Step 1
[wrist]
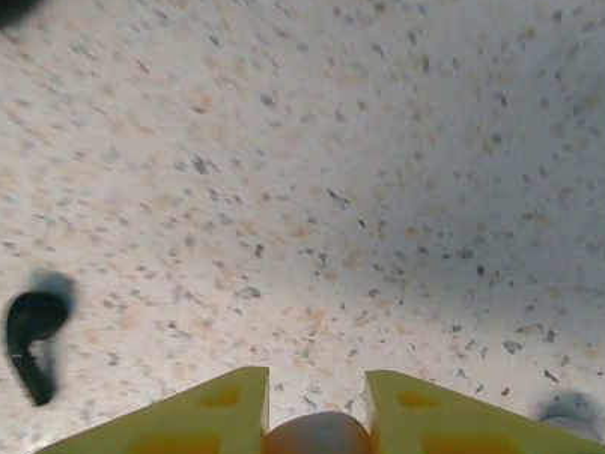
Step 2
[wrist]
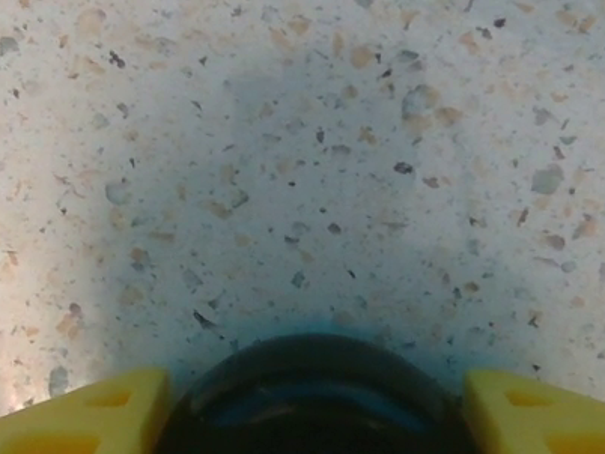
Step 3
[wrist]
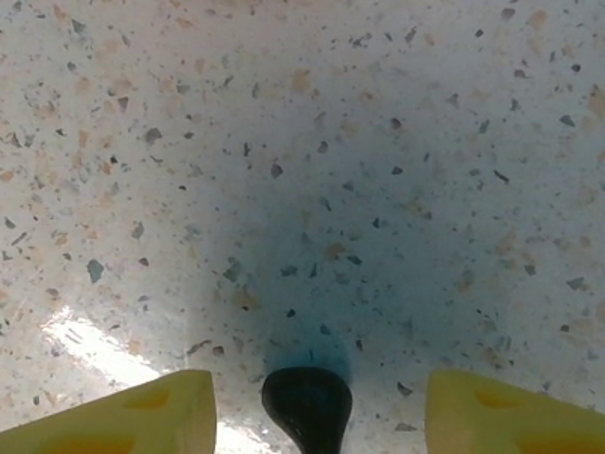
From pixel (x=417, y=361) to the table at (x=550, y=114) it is 5.1 cm.
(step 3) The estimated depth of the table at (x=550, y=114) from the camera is 10.3 cm.
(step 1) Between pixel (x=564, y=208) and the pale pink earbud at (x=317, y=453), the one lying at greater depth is pixel (x=564, y=208).
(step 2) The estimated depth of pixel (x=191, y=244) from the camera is 9.4 cm.
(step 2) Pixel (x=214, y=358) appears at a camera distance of 9.8 cm.
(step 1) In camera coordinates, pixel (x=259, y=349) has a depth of 16.5 cm.
